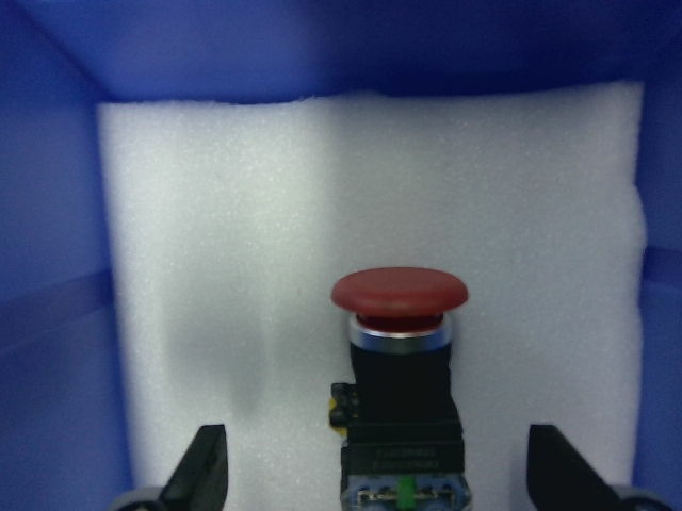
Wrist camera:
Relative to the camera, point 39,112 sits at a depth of 0.129 metres.
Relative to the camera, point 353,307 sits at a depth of 0.137 metres.
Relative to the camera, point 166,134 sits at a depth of 0.158 metres.
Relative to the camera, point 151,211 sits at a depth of 0.160 metres.
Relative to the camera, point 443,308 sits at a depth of 0.135 metres.
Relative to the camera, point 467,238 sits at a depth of 0.161 metres.
